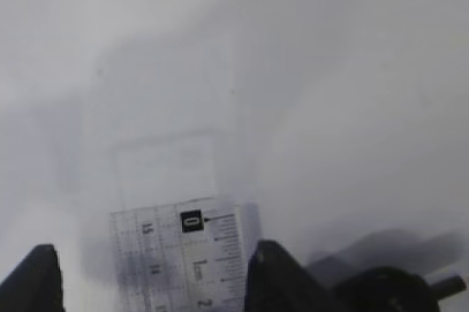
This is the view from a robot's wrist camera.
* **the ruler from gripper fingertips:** 2.7 centimeters.
